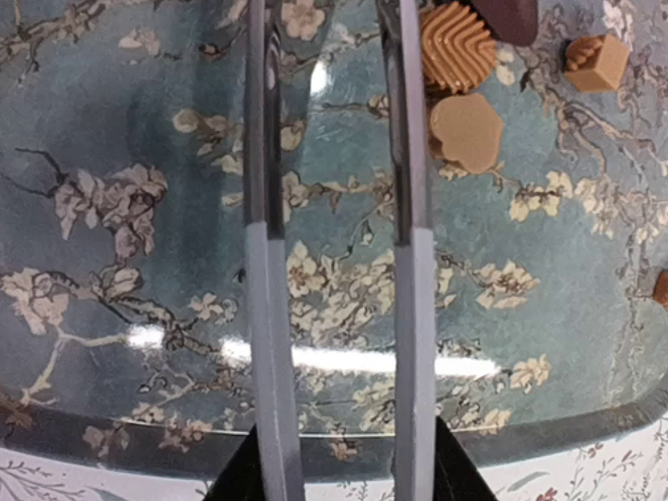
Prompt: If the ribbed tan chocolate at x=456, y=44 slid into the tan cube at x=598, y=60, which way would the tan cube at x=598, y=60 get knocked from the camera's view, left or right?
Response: right

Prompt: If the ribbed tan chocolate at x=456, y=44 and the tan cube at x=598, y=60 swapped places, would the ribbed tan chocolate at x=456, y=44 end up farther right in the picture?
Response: yes

